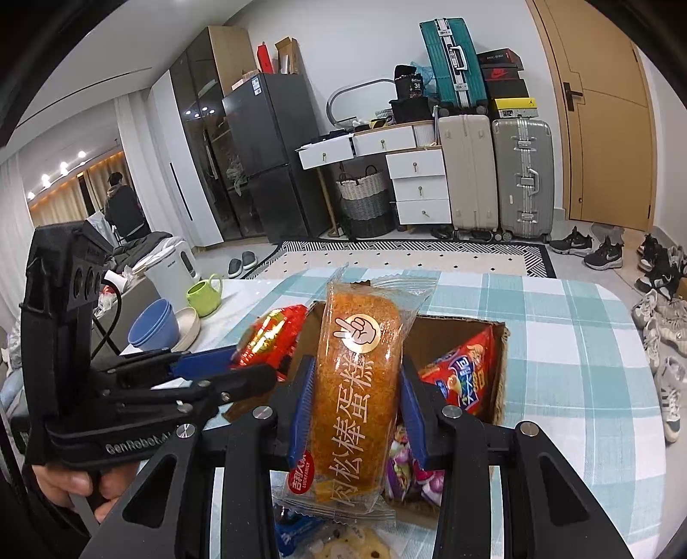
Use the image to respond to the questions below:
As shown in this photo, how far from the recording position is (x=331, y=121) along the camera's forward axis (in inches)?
82.14

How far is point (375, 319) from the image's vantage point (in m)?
0.11

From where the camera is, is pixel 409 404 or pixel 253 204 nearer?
pixel 409 404

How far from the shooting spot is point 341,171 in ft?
7.26

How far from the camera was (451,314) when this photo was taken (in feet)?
1.36

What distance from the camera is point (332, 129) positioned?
220.2 centimetres

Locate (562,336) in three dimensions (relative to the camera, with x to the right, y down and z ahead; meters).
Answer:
(0.309, 0.055, 0.307)

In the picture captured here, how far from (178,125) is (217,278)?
10.438ft

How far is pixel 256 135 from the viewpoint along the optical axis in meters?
1.98

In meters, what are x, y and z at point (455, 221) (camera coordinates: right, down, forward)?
(0.702, -0.556, 1.727)

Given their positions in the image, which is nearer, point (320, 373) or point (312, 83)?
point (320, 373)

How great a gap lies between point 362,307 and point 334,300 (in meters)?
0.01

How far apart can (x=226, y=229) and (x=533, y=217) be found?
3.44 m

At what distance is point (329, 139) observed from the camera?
5.806 feet

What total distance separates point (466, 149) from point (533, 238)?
2.560 ft

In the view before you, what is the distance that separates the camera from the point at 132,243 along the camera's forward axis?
5.981 feet

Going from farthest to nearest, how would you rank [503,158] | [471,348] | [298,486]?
[503,158]
[471,348]
[298,486]
